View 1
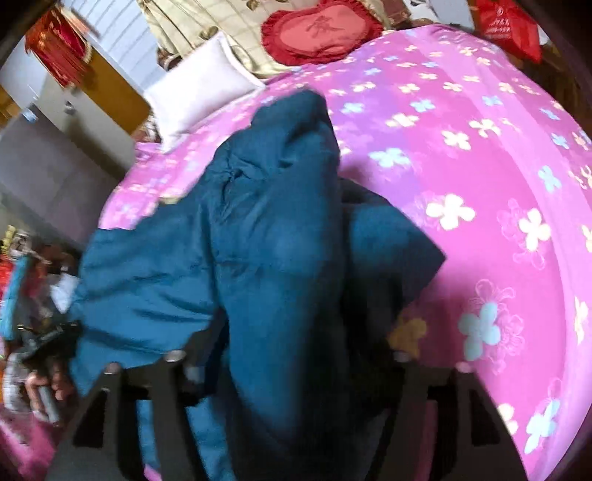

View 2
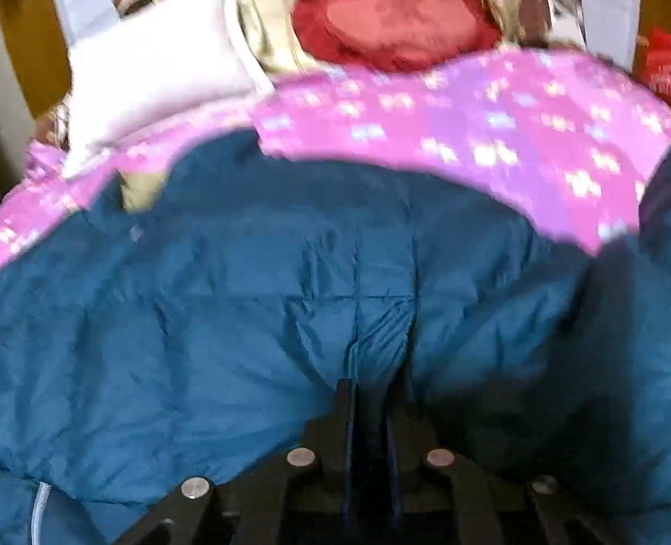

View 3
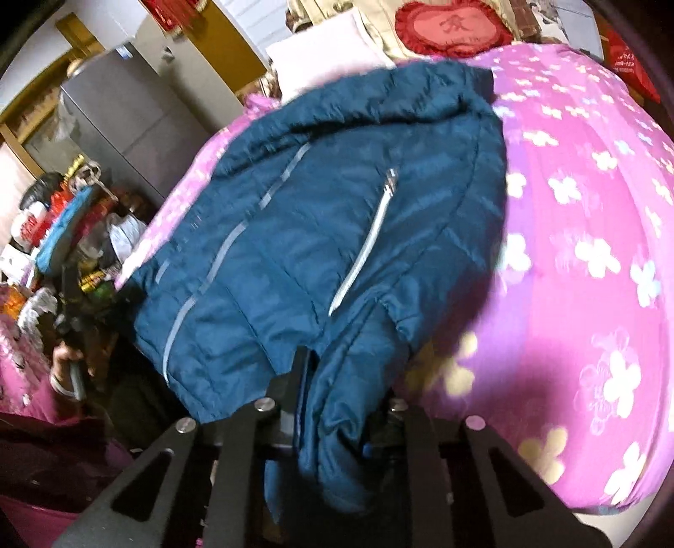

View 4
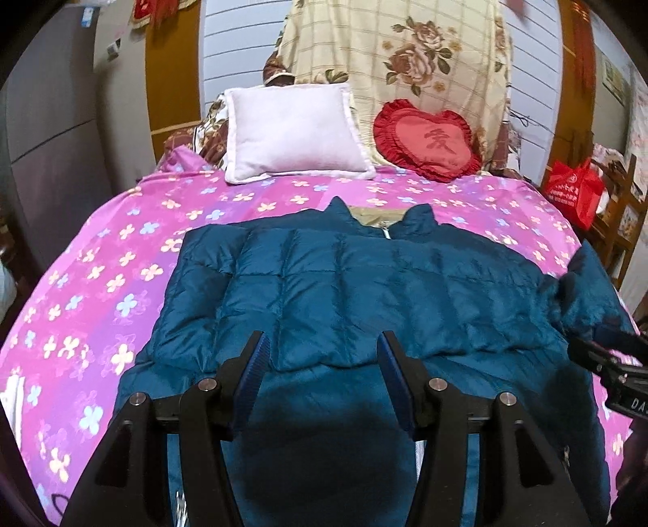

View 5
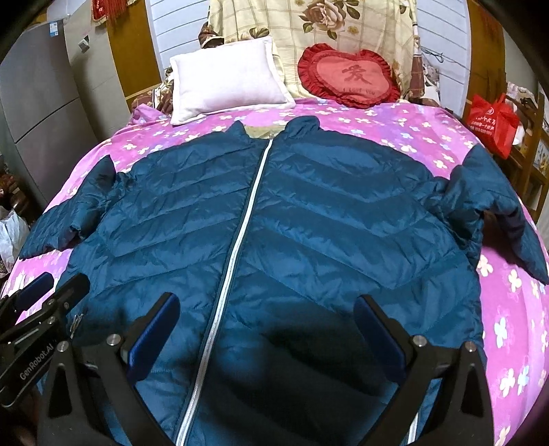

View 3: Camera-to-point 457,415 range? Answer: Roughly 11.9 cm from the viewpoint.
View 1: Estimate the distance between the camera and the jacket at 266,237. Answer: The jacket at 266,237 sits about 10.2 cm away.
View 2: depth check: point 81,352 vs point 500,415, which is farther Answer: Point 81,352.
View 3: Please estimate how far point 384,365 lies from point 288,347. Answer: They're about 9.0 cm apart.
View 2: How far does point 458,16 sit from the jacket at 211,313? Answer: ~78.2 cm
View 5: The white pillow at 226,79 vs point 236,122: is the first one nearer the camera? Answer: No.
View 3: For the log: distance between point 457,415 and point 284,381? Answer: Somewhere around 10.1 cm.
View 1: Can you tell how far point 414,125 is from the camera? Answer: About 21.7 cm.
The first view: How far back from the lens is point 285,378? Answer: Estimated at 7.3 cm.
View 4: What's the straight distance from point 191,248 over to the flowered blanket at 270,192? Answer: That's roughly 30.2 cm.
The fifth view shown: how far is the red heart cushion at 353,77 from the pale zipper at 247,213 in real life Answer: The distance is about 81.4 cm.
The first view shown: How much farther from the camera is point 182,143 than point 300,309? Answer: By about 55.2 cm.
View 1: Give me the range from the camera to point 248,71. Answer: Somewhere near 58.4 cm.
